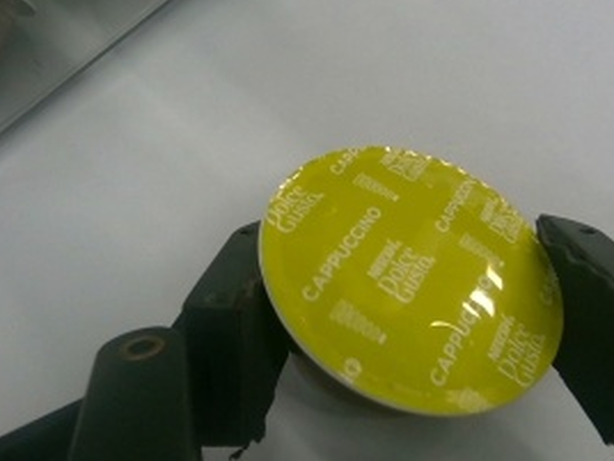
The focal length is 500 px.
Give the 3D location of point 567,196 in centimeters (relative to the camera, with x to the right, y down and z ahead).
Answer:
(6.8, -0.9, 12.2)

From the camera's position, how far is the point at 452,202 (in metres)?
0.086

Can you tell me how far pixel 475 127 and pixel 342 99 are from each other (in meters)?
0.036

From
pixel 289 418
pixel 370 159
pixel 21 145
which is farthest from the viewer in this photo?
pixel 21 145

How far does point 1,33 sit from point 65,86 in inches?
0.85

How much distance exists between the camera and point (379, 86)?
132 millimetres

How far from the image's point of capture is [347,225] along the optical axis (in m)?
0.080

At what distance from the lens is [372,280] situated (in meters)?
0.076

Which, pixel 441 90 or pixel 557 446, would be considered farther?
pixel 441 90

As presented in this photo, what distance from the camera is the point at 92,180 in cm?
12.6

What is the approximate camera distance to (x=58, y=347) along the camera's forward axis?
0.114 metres

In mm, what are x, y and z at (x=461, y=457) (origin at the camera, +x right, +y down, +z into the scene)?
(34, 49, 105)

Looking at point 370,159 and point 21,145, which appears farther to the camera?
point 21,145

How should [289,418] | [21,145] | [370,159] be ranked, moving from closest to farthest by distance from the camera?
[370,159] < [289,418] < [21,145]

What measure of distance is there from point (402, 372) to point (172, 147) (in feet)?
0.268

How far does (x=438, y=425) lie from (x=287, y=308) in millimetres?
57

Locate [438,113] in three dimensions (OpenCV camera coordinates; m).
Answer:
(0.035, -0.031, 0.129)

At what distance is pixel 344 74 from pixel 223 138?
0.120 ft

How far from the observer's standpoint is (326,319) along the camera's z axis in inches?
2.83

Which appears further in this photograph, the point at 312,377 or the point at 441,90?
the point at 441,90

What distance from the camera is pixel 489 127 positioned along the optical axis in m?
0.128

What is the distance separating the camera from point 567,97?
130 mm

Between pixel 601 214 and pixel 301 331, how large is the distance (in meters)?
0.093
